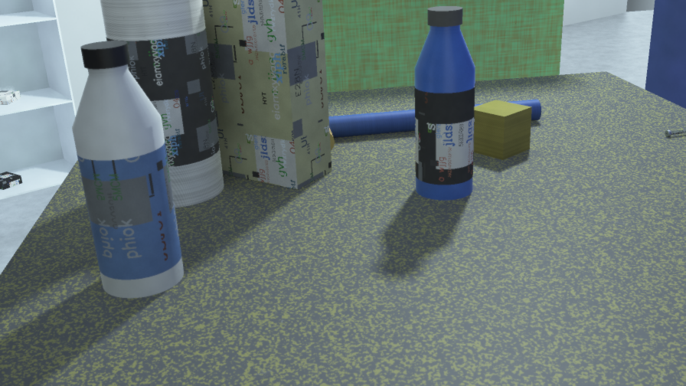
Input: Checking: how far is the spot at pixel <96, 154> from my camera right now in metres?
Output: 0.482
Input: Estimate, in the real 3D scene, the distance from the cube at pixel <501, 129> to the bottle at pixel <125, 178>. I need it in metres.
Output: 0.403
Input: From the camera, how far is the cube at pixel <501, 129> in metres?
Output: 0.741
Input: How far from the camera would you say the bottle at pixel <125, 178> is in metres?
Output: 0.488
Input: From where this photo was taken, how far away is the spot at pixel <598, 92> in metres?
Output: 0.982
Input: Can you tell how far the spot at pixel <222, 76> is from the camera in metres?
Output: 0.704
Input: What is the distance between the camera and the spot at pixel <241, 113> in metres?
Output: 0.707
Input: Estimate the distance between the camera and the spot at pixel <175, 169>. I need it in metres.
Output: 0.662
